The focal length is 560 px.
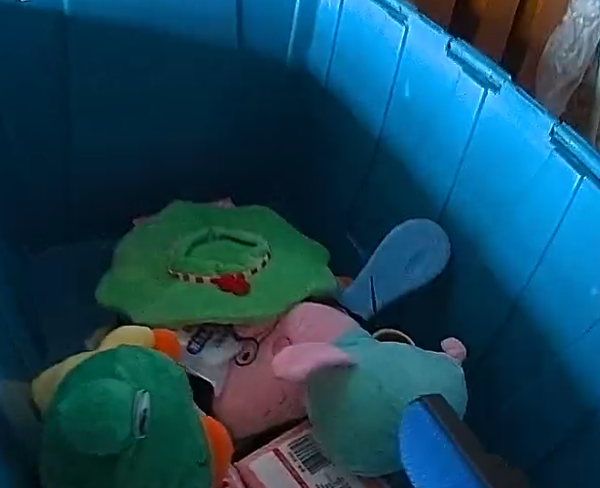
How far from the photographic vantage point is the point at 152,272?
0.493 m

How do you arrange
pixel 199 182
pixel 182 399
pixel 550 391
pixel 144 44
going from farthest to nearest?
pixel 199 182 → pixel 144 44 → pixel 550 391 → pixel 182 399

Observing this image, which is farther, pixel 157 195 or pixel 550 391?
pixel 157 195

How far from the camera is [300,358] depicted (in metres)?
0.353

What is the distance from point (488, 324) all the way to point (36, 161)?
43.1 centimetres

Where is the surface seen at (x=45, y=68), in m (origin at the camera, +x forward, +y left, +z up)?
(0.446, 0.222, 0.159)

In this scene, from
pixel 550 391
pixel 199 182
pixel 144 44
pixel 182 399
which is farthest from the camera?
pixel 199 182

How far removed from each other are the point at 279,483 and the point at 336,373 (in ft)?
0.291

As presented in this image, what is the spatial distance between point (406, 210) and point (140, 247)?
0.832 feet

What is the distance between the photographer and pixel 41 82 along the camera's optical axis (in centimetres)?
45.0

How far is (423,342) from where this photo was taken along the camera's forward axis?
475 mm

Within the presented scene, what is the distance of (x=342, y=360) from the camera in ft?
1.170

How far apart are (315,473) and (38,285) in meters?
0.339

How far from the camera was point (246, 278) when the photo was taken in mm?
465

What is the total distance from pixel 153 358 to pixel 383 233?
280mm

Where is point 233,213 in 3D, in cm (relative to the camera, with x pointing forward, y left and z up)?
(56.5, 6.7, 3.0)

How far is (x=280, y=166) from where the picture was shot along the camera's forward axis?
0.643 metres

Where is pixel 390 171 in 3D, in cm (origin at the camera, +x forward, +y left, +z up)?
(47.8, -7.9, 6.2)

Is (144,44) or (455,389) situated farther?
(144,44)

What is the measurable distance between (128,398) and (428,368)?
208 mm

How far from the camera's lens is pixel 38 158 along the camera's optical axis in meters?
0.495

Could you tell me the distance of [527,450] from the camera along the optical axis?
390 mm

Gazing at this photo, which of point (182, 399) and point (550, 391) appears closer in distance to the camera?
point (182, 399)
